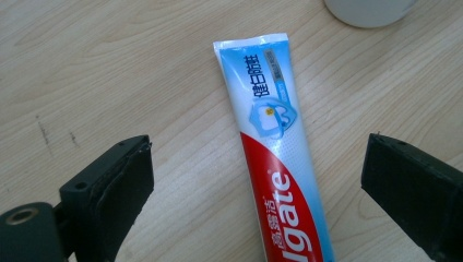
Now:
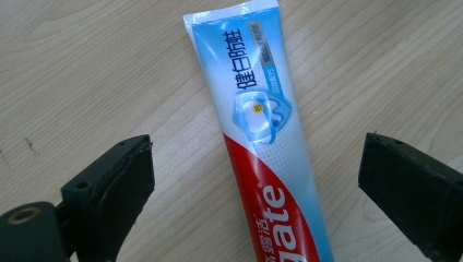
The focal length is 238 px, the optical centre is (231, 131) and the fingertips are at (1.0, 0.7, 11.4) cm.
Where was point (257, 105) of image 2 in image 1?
[269, 109]
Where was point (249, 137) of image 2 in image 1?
[262, 133]
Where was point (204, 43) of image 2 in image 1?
[228, 63]
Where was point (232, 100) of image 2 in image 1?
[248, 105]
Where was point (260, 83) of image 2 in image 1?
[272, 93]
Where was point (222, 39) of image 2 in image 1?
[242, 61]
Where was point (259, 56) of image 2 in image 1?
[272, 74]
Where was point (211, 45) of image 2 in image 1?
[234, 65]
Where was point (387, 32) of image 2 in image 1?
[374, 63]
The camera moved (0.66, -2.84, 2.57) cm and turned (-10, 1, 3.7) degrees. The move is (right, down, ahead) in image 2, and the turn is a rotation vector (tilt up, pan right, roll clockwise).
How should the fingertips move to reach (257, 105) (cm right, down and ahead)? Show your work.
In image 1: (269, 109)
Lens distortion: small
With the camera's turn undone = (269, 109) rotated by (10, -1, -3.7) degrees = (263, 64)
Shift in y = 64 - 105 = -41 px
Pixels from centre = 64 - 131 = -67 px
Depth = (focal length * move down - pixels from centre * move ahead) / shift = (238 * (-2.84) - (-67) * 2.57) / (-41) = (-675.92 - (-172.19)) / (-41) = -503.73 / (-41) = 12.3 cm
Right of the camera = (x - centre x) * depth / focal length = (257 - 231) * 12.3 / 238 = 1.3 cm
Down from the camera = (y - centre y) * depth / focal length = (105 - 131) * 12.3 / 238 = -1.3 cm
Offset = (right, down, depth) - fingertips = (1.3, -1.3, 12.3) - (1.0, 0.7, 11.4) = (0.3, -2.0, 0.9) cm
Between the fingers? no
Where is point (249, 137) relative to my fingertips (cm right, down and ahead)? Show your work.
In image 1: (262, 133)
Lens distortion: small
With the camera's turn undone = (262, 133) rotated by (10, -1, -3.7) degrees = (257, 89)
Shift in y = 89 - 137 = -48 px
Pixels from centre = 89 - 131 = -42 px
Depth = (focal length * move down - pixels from centre * move ahead) / shift = (238 * (-2.84) - (-42) * 2.57) / (-48) = (-675.92 - (-107.94)) / (-48) = -567.98 / (-48) = 11.8 cm
Right of the camera = (x - centre x) * depth / focal length = (249 - 231) * 11.8 / 238 = 0.9 cm
Down from the camera = (y - centre y) * depth / focal length = (137 - 131) * 11.8 / 238 = 0.3 cm
Offset = (right, down, depth) - fingertips = (0.9, 0.3, 11.8) - (1.0, 0.7, 11.4) = (-0.1, -0.4, 0.4) cm
Between the fingers? maybe
